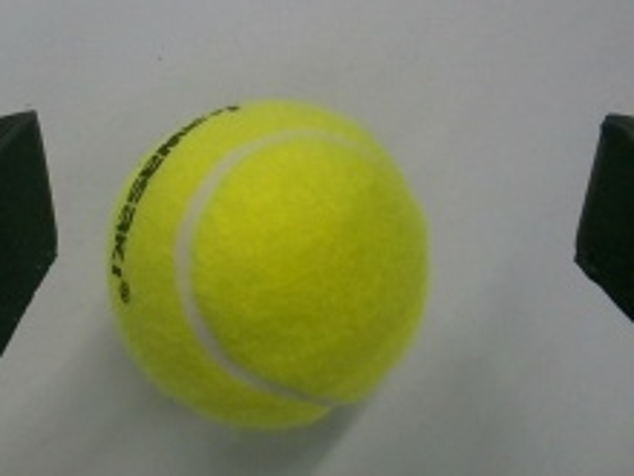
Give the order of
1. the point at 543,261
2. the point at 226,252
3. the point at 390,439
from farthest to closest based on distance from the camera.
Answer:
the point at 543,261 → the point at 390,439 → the point at 226,252

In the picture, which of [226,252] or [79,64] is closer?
[226,252]

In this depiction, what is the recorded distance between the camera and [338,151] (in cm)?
11.3

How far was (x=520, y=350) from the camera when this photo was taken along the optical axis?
0.17 metres

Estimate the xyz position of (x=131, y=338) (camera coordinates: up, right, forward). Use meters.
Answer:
(-0.019, -0.035, 0.117)

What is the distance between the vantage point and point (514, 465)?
0.542 ft

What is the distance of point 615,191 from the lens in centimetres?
9.2

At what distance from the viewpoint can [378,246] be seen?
0.11 metres

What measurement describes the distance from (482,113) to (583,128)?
1.31 inches

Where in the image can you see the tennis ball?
(272,266)

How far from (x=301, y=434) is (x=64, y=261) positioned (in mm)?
74

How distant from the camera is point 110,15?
178 millimetres

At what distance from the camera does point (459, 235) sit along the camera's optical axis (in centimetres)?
18.0

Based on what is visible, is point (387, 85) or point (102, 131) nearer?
point (102, 131)

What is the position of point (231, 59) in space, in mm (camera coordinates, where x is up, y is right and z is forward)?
(53, -25, 181)

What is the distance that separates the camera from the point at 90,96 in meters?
0.17

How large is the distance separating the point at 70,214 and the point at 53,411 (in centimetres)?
4.9

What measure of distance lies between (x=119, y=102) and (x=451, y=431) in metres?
0.12
